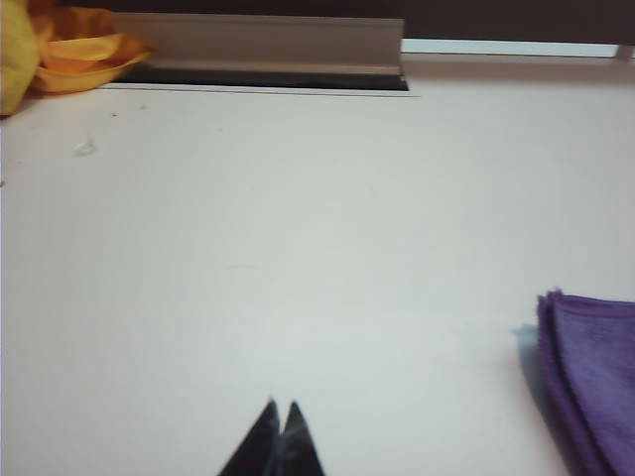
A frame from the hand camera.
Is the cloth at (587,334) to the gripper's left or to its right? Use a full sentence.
The side of the gripper that the cloth at (587,334) is on is the right.
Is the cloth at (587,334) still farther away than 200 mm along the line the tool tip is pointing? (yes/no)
No
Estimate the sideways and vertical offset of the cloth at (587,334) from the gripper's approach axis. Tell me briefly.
Move the gripper 144 mm right and 78 mm down.
